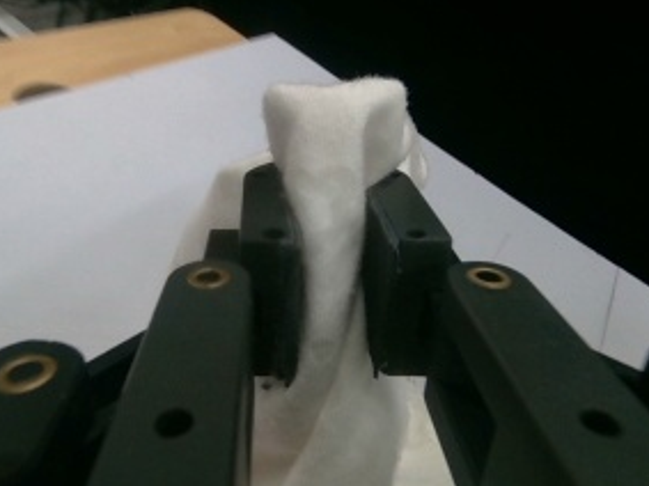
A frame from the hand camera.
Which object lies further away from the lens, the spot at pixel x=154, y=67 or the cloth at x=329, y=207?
spot at pixel x=154, y=67
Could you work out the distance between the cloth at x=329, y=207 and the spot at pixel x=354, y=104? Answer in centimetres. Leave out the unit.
2.1
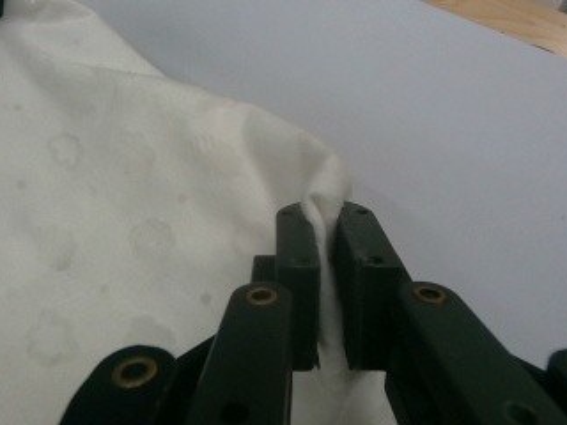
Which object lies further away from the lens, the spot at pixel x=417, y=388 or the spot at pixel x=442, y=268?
spot at pixel x=442, y=268
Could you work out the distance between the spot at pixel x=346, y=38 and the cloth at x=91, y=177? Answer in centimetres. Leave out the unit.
18.7
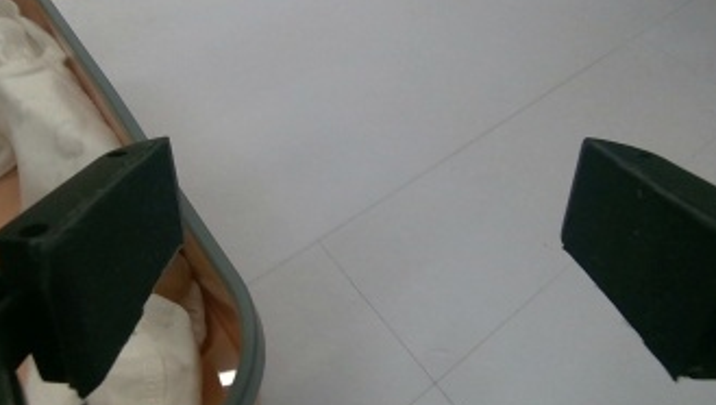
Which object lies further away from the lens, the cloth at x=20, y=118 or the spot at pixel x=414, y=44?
spot at pixel x=414, y=44
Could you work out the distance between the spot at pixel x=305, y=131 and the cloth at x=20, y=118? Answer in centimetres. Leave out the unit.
15.1
